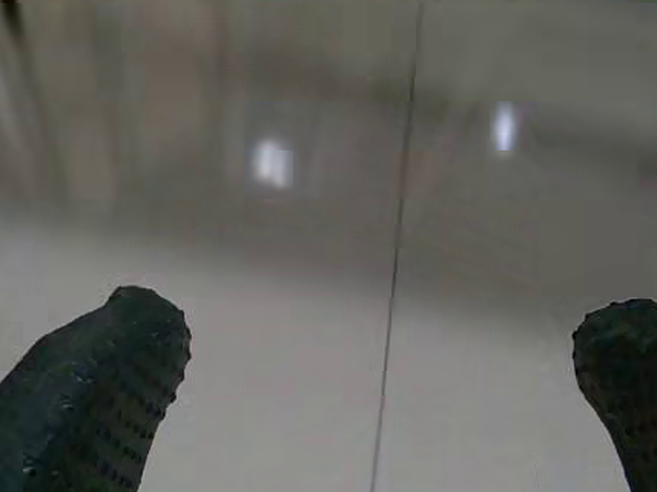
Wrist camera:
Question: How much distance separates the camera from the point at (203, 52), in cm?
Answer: 97.6cm

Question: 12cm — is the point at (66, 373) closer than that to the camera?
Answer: yes

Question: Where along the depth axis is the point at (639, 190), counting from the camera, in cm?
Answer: 95.7cm

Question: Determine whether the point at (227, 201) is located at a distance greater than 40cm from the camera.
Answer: yes

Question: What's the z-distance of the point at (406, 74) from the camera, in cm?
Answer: 102.0cm

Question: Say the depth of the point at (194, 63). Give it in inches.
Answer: 37.9in

